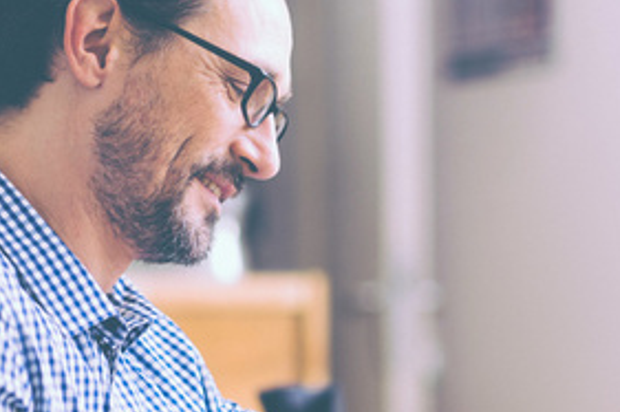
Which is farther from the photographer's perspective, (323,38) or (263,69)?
(323,38)

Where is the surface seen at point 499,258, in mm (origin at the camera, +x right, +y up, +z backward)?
(491, -137, -4134)

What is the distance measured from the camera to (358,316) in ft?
13.2

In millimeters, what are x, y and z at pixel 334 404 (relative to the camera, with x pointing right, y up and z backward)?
(33, -269, -2165)

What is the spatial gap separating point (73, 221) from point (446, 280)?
3.01m

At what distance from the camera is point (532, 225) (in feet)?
13.2

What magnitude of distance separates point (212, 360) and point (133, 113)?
2209 millimetres

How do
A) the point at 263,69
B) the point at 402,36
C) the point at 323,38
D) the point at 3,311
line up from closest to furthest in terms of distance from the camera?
the point at 3,311
the point at 263,69
the point at 402,36
the point at 323,38

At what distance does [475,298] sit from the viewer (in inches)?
166

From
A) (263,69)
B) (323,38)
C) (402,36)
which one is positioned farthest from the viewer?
(323,38)

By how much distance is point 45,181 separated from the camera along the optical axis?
54.3 inches

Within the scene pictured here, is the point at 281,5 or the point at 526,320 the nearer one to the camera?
the point at 281,5

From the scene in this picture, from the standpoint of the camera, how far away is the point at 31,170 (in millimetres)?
1383

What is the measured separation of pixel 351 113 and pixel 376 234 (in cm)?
39

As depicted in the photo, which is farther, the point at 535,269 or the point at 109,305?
the point at 535,269

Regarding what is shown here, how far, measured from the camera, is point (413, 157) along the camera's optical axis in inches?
150

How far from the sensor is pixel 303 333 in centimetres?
364

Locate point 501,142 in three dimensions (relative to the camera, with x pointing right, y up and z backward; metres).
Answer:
(0.50, 0.17, -4.13)

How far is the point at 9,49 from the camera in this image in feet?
4.67

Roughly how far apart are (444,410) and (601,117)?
3.25ft

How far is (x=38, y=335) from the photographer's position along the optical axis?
122cm

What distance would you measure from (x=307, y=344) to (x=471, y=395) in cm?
76

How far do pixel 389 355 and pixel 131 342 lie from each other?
2460mm
